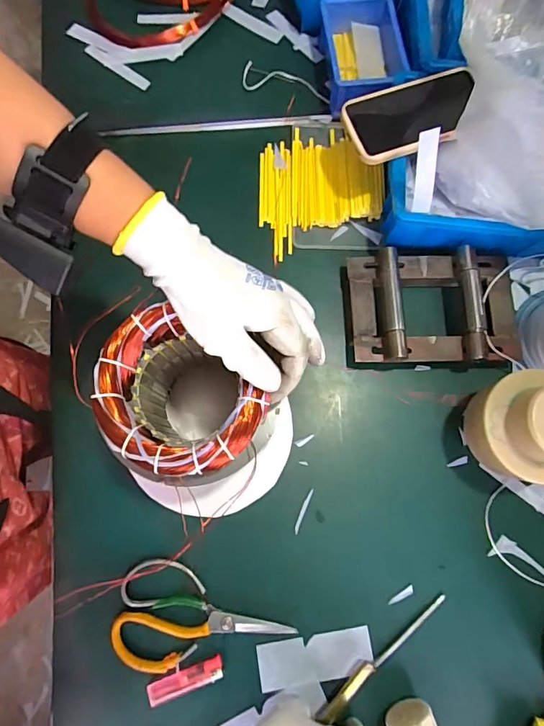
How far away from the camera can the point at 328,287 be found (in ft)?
1.81

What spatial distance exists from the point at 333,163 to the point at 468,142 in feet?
0.55

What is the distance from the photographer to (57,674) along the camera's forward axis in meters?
0.46

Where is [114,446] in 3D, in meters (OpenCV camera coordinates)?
(-0.117, 0.062, 0.322)

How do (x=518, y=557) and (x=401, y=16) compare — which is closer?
(x=518, y=557)

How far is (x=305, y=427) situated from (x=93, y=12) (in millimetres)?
667

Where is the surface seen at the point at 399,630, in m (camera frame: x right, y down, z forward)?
(0.136, 0.286, 0.464)

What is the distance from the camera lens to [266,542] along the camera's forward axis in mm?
484

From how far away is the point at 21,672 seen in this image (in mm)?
1117

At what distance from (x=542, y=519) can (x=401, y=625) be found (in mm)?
202

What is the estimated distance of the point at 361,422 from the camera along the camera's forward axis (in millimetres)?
516

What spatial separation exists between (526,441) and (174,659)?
41.9 cm

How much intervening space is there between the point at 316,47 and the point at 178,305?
54.0 cm

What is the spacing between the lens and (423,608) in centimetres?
47.0

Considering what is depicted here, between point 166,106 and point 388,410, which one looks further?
point 166,106

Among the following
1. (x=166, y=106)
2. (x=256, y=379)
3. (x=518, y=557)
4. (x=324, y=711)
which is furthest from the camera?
(x=166, y=106)

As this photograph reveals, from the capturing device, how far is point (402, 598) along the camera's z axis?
18.54 inches

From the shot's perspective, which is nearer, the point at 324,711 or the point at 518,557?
the point at 324,711

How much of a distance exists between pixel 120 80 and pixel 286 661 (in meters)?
0.76

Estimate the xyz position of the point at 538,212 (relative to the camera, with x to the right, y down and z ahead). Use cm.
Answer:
(28.7, -16.2, 46.7)

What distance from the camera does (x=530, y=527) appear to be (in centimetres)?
49.3

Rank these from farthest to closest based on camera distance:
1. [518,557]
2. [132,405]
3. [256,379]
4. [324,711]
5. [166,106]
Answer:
[166,106], [518,557], [324,711], [132,405], [256,379]

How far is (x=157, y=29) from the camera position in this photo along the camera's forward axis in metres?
0.62
